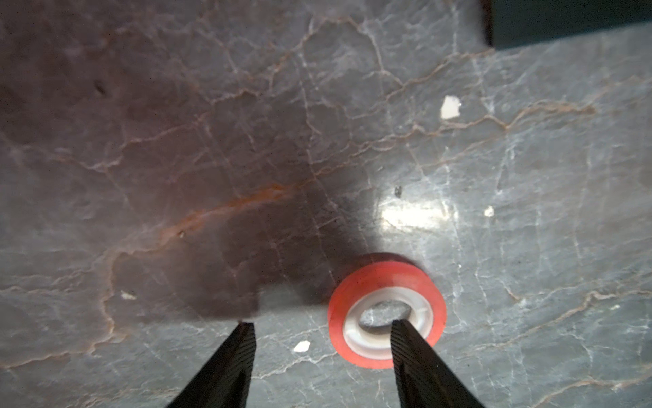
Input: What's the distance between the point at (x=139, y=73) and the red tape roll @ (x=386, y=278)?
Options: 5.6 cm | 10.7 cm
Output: 10.7 cm
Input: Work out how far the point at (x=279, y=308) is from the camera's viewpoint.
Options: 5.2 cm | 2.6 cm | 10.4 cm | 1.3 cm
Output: 10.4 cm
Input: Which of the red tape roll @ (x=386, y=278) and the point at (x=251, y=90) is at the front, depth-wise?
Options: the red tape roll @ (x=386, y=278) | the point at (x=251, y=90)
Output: the point at (x=251, y=90)
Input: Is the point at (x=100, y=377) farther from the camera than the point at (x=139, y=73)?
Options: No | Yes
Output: Yes
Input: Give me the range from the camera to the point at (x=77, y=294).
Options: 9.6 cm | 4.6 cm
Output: 9.6 cm
